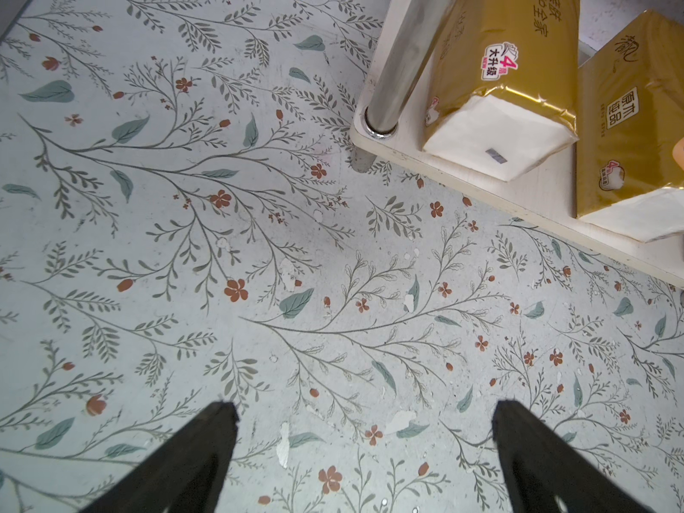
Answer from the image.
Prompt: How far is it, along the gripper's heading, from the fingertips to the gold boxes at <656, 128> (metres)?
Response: About 0.163 metres

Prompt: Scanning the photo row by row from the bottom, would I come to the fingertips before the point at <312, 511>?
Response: No

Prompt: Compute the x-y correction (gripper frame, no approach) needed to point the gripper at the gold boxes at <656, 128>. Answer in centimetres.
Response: Right by 20.9 centimetres; up by 7.0 centimetres

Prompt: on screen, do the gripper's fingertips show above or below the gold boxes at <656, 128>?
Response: Below

